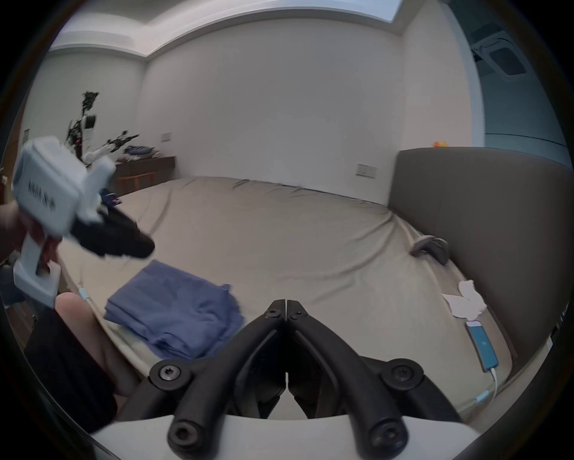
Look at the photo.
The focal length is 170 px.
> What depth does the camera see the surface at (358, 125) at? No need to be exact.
~45 inches.
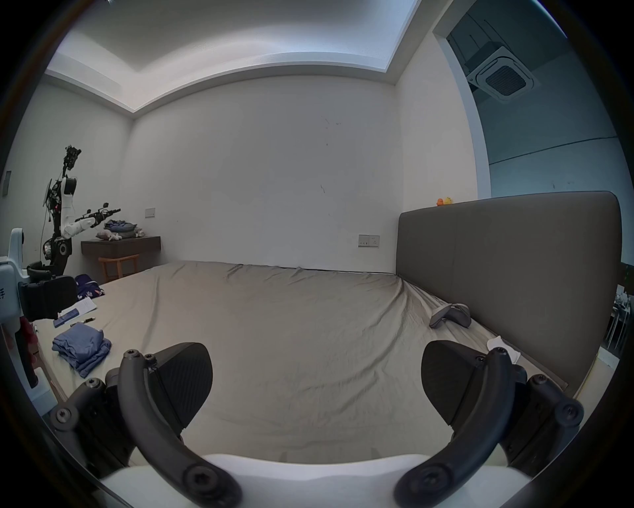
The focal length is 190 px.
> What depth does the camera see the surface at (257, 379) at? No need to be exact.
~14 inches.
